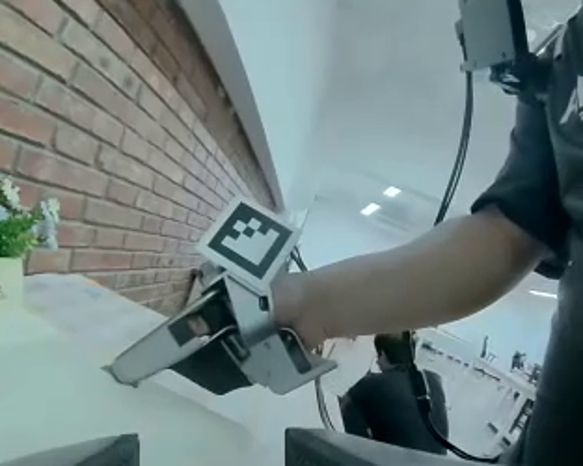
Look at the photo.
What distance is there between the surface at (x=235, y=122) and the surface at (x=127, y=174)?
About 73.5 centimetres apart.
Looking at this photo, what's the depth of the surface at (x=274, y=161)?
I'd say 165.9 centimetres.
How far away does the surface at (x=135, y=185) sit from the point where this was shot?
66.7 centimetres from the camera.
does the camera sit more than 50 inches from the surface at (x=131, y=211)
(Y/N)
N
